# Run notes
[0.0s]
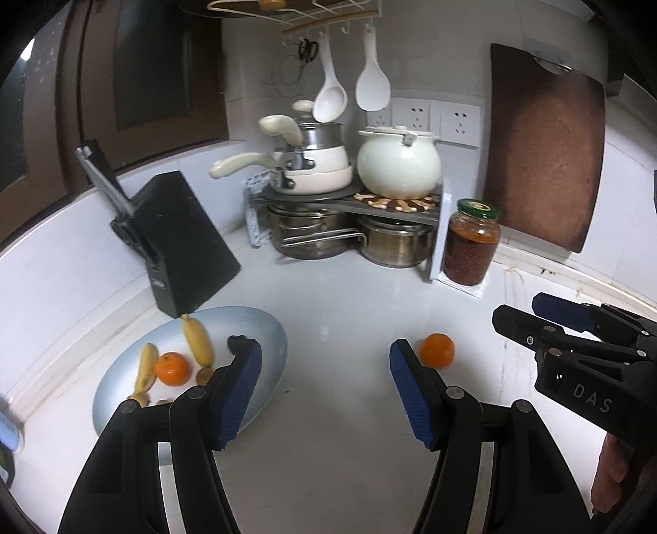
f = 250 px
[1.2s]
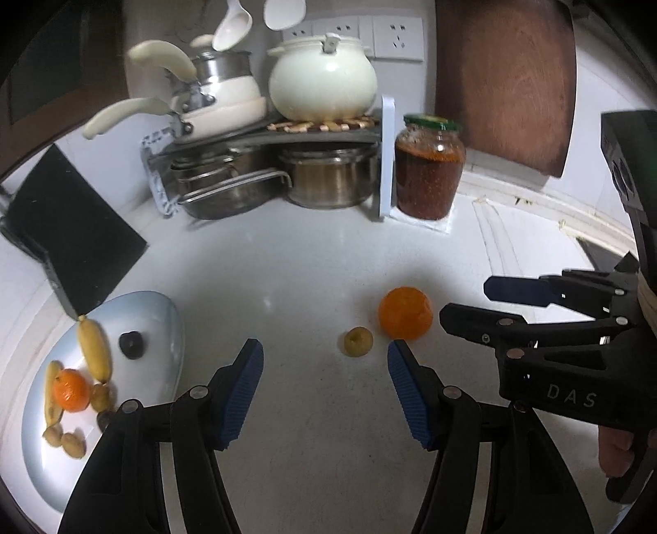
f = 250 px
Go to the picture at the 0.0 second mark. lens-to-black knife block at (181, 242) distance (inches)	13.5
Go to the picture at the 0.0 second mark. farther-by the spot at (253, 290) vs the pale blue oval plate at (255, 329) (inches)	3.9
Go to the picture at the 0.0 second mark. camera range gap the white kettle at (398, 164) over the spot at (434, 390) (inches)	11.8
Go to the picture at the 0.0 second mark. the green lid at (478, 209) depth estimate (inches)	14.0
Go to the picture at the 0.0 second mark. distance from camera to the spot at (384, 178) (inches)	15.8
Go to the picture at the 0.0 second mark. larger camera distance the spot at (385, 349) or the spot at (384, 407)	spot at (385, 349)
